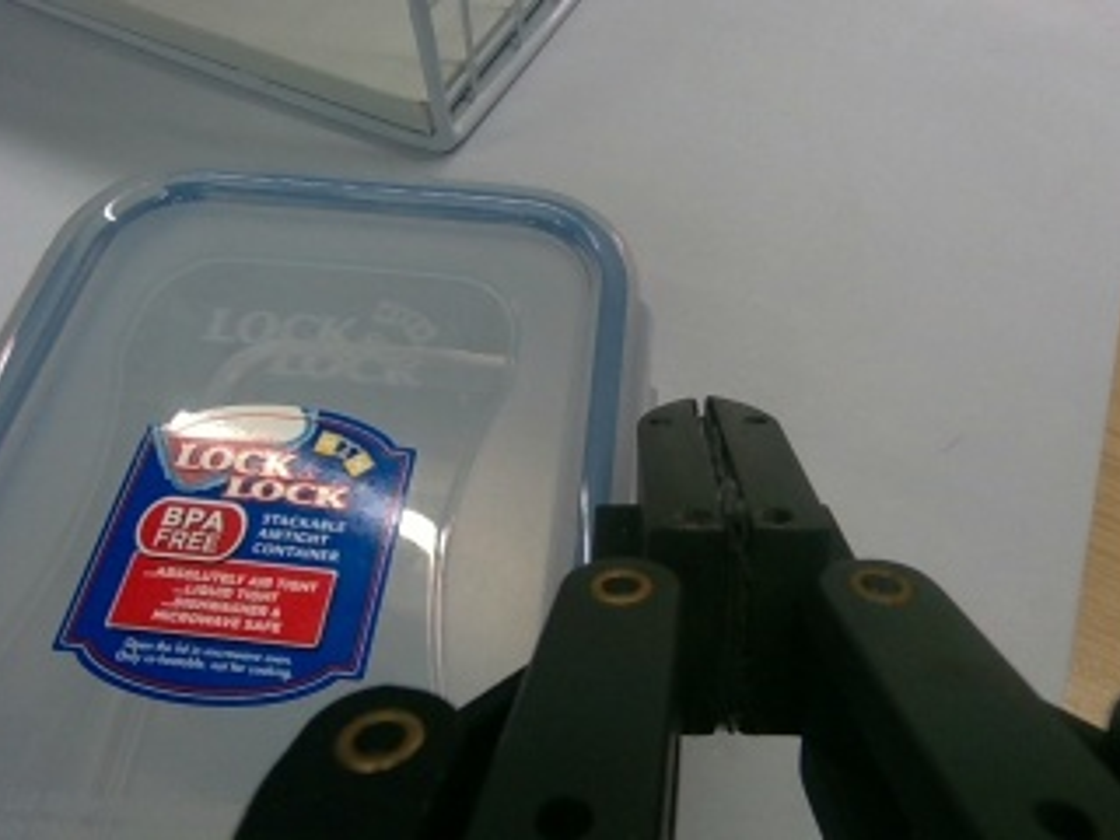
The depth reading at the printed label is 136 millimeters.
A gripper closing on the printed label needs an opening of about 50 millimeters.
